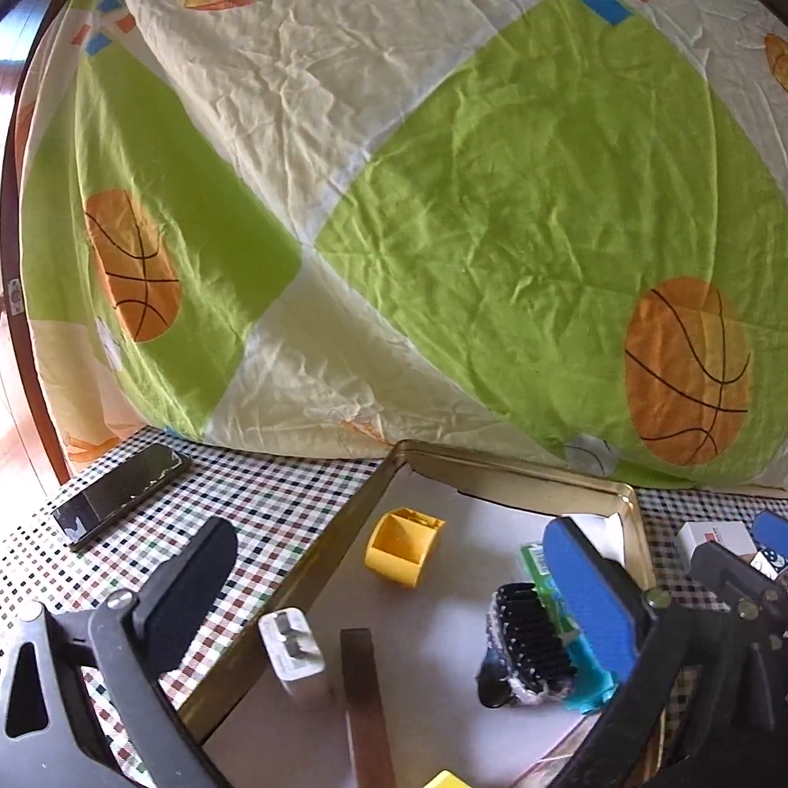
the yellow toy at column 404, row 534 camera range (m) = 0.21
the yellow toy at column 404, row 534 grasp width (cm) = 3
